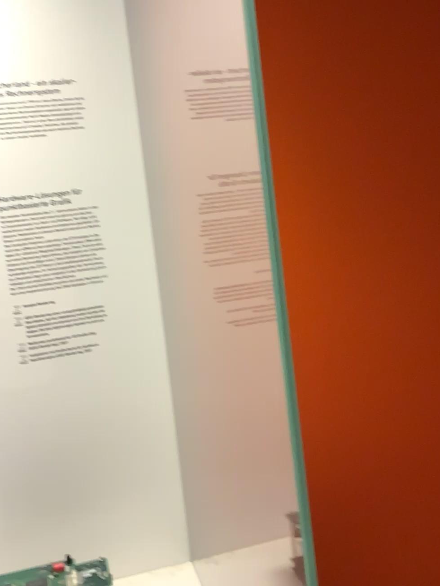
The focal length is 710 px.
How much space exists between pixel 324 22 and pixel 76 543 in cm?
83

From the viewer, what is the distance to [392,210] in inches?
45.9

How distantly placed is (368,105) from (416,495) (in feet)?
2.18

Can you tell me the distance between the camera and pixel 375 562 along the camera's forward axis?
1.23 metres

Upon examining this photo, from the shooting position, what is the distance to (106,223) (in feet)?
2.31

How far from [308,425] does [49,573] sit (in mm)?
467

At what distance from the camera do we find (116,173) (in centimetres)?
72

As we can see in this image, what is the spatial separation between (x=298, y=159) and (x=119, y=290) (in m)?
0.48

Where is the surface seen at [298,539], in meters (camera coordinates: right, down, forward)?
(0.12, 0.36, 1.08)

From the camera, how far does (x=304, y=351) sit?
1.16 meters

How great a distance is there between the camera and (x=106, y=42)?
0.75 metres

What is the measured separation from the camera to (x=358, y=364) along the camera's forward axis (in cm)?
118

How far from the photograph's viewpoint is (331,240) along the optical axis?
114cm

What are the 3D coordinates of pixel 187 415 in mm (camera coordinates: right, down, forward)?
(-37, 137, 818)

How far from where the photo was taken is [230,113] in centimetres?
68

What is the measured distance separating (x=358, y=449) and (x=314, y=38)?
673mm

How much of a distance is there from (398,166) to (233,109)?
1.83 feet

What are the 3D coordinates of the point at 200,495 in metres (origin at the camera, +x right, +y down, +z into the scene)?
(-0.02, 0.24, 0.86)
